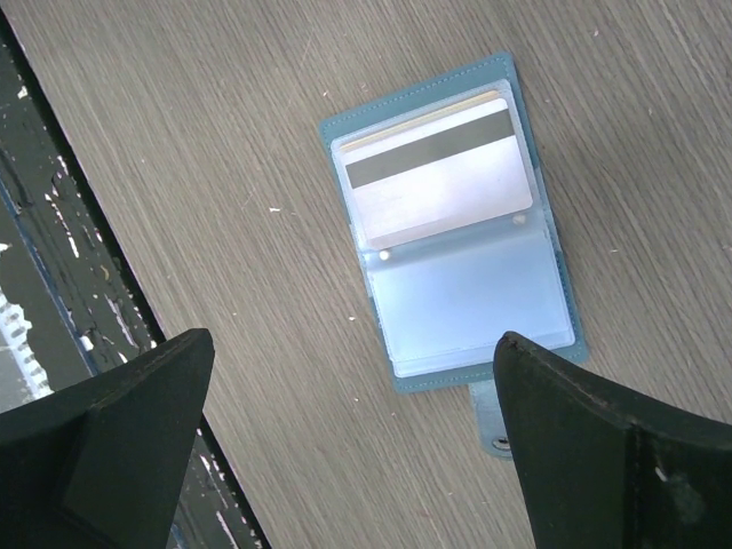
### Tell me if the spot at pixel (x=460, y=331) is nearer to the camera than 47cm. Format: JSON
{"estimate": true}

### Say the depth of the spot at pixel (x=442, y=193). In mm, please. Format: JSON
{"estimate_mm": 251}

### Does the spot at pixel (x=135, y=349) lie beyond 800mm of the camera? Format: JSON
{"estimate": false}

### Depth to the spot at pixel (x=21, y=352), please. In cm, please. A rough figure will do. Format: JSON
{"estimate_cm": 37}

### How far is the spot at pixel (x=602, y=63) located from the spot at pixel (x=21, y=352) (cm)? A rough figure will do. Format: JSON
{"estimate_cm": 43}

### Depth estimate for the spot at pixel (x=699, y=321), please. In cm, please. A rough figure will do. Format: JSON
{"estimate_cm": 24}

